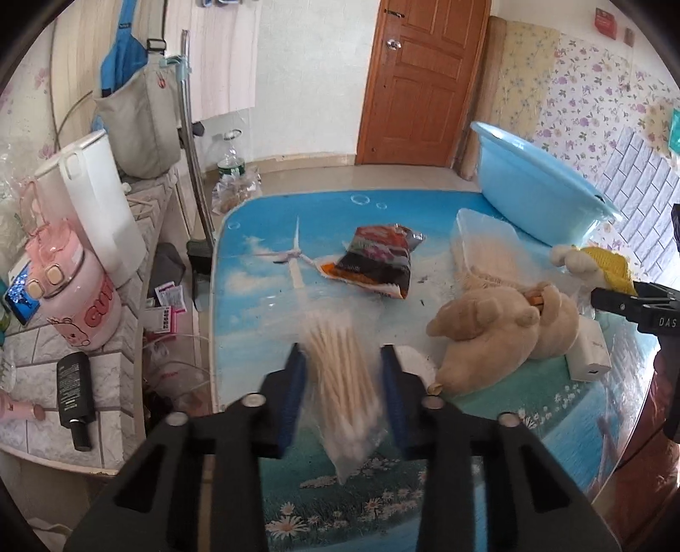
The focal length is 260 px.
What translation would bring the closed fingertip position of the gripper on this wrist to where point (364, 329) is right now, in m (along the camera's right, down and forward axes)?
(0.013, -0.010, 0.011)

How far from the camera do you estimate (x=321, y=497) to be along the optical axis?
83mm

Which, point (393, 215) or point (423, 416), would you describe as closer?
point (423, 416)

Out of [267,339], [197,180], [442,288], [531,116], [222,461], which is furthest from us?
[531,116]

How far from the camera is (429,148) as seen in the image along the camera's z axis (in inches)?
66.70

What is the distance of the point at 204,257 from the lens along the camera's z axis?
69.9 centimetres

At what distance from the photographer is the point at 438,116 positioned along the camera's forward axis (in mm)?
1503

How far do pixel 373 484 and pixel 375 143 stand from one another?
1792 millimetres

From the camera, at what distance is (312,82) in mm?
1113

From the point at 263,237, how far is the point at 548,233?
0.306 metres

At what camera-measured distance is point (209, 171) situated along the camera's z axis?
1256mm

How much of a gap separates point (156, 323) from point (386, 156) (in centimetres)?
167.0

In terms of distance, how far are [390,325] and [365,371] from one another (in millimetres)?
45

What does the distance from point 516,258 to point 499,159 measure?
142 millimetres

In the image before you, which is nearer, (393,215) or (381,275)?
(381,275)

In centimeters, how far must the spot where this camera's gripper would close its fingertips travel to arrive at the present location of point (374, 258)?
5.7

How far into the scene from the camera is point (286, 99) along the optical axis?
1.144m

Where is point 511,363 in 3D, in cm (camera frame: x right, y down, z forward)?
(8.2, 3.8, 10.3)

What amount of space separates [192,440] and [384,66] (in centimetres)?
174.4

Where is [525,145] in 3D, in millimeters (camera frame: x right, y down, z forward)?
(316, -239, 318)

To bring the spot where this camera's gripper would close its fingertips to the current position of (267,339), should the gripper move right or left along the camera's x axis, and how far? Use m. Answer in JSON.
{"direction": "left", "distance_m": 0.040}

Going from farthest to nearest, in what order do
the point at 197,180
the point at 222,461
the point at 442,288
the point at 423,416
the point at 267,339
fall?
1. the point at 197,180
2. the point at 442,288
3. the point at 267,339
4. the point at 423,416
5. the point at 222,461

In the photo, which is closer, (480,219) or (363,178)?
(480,219)

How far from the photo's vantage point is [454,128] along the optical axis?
5.314ft

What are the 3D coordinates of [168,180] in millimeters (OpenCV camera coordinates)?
(-448, -268, 530)

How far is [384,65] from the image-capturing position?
1131 millimetres

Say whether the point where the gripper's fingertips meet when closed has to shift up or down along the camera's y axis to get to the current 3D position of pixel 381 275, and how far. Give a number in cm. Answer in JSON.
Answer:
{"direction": "up", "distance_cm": 4.0}
